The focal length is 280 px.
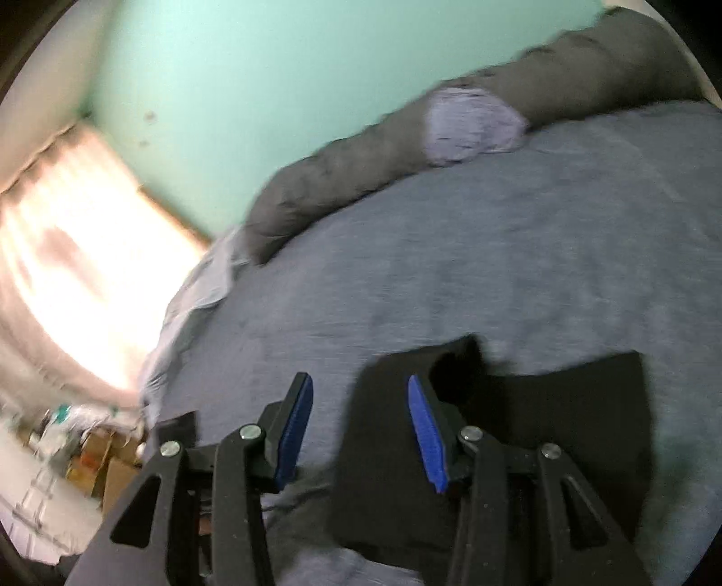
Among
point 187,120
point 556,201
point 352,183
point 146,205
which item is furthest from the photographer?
point 146,205

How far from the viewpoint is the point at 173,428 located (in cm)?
19.2

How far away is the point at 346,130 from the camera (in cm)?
97.3

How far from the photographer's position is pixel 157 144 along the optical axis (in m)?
1.221

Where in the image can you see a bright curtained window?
(76, 288)

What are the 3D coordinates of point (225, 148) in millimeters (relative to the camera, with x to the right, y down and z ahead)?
(-743, -873, 1204)

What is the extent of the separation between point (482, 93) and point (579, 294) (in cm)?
56.8

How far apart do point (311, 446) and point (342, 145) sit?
892 mm

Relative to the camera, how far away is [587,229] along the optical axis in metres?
0.259

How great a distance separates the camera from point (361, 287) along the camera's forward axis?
51.8cm

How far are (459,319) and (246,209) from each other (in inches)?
63.24

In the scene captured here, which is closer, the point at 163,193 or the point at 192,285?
the point at 192,285

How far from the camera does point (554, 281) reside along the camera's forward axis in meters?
0.263

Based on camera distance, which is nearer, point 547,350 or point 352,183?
point 547,350

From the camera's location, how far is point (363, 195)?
0.815 metres

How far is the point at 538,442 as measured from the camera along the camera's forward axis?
6.39 inches

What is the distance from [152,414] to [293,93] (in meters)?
1.509

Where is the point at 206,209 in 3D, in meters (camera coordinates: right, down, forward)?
(-1.099, -0.696, 1.662)
